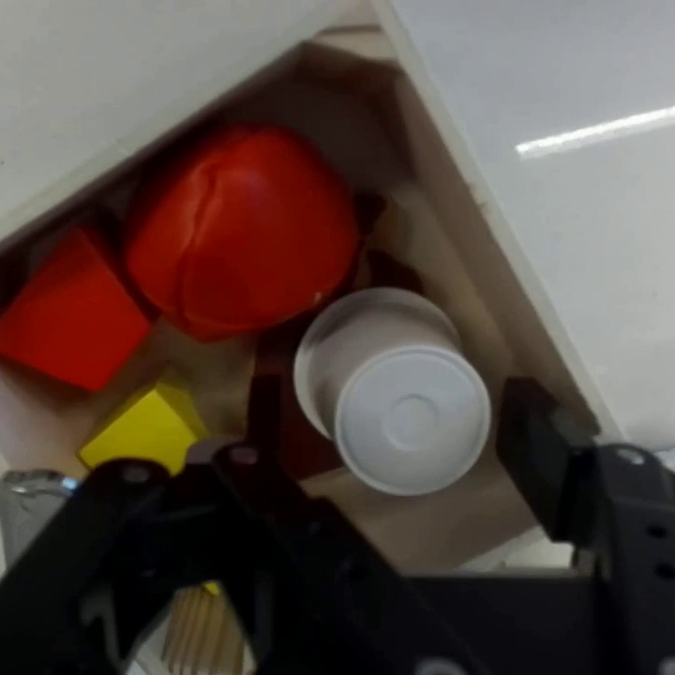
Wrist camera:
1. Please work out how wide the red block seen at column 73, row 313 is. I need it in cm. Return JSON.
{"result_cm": 3.1}
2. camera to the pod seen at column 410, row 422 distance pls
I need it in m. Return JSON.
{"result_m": 0.159}
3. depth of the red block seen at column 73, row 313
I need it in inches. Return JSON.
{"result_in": 6.7}
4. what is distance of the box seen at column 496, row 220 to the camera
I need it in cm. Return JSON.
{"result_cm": 15.0}
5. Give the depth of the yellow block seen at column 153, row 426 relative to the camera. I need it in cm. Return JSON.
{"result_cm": 18.9}
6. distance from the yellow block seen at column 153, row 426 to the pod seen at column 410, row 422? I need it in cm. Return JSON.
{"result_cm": 7.1}
